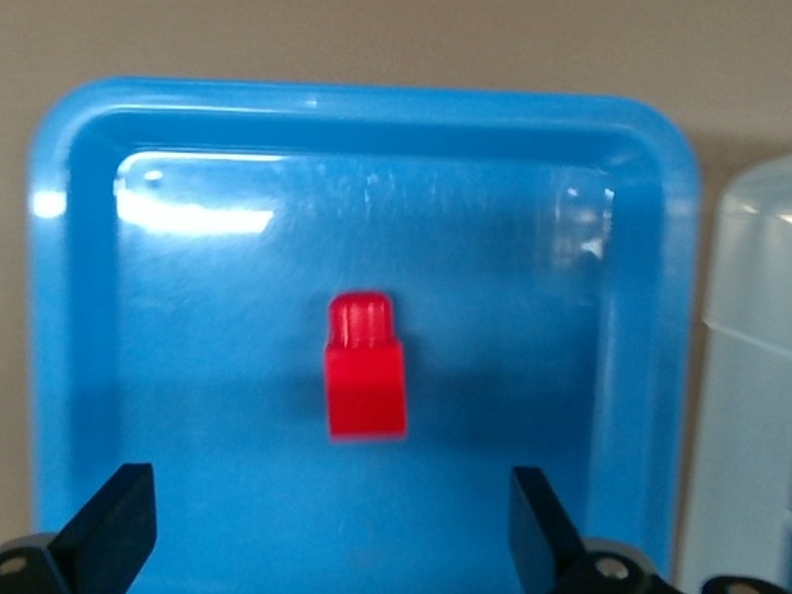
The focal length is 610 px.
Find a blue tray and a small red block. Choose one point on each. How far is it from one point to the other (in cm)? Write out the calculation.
Blue tray: pixel (203, 212), depth ≈ 25.7 cm
Small red block: pixel (362, 357), depth ≈ 23.3 cm
Difference across the image ≈ 9.0 cm
Depth difference = 25.7 - 23.3 = 2.4 cm
Straight-line distance = √(difference across the image² + depth difference²) = √(9.0² + 2.4²) = 9.3 cm
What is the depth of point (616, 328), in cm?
26.8
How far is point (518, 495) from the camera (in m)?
0.14
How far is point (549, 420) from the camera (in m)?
0.27
